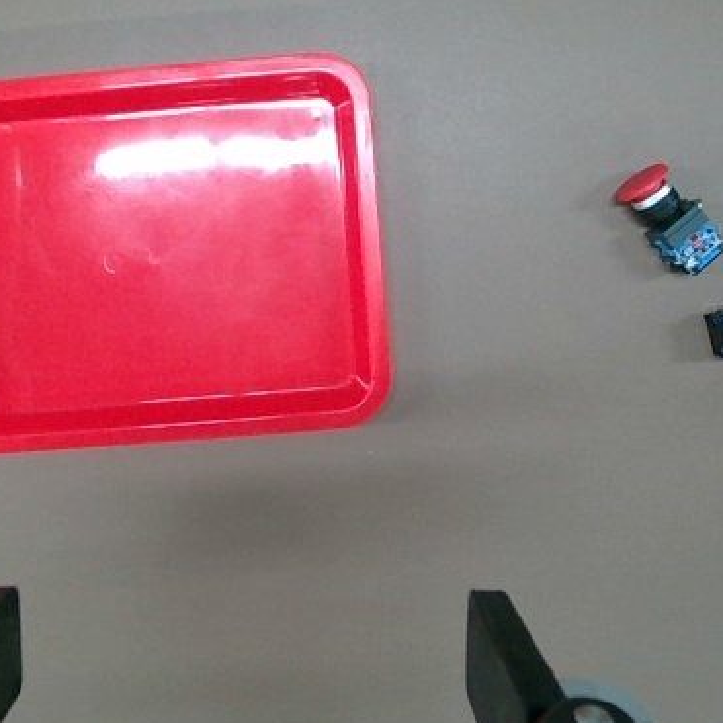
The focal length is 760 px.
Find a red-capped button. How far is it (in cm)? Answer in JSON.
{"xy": [649, 178], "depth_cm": 52.7}
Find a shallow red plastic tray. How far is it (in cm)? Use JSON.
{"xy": [151, 260], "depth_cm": 56.1}
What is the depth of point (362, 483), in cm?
57.8
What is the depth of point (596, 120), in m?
0.549
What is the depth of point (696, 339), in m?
0.565
